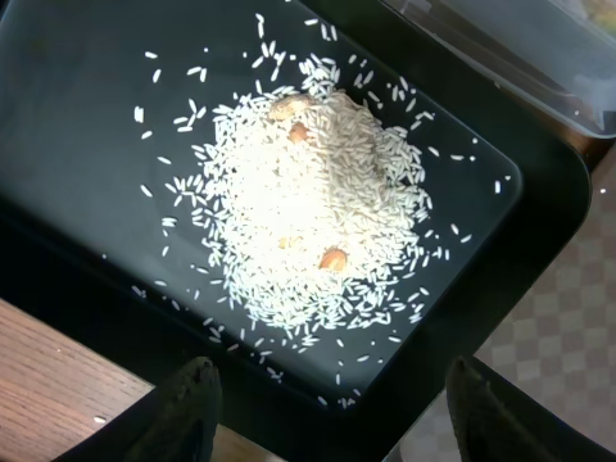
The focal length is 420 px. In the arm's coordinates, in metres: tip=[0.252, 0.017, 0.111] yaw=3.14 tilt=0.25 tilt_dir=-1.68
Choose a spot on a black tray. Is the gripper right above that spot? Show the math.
Black tray: at (62, 293)
Where the gripper would land: (320, 252)
Error right in the picture: about -0.123 m
Error up in the picture: about -0.018 m
Picture right, in the arm's axes = (cos(yaw), sin(yaw)) = (cos(3.14), sin(3.14)) = (-1.000, 0.002)
Picture up, in the arm's axes = (-sin(yaw), cos(yaw)) = (-0.002, -1.000)
Move = error right * picture right + error up * picture up = -0.123 * (-1.000, 0.002) + (-0.018) * (-0.002, -1.000) = (0.123, 0.018) m
Target = tip + move = (0.252, 0.017) + (0.123, 0.018) = (0.375, 0.035) m
Distance to move = sqrt(0.123^2 + 0.018^2) = 0.124 m
Lined up (within 0.02 m)? 0.124 >= 0.02, so no
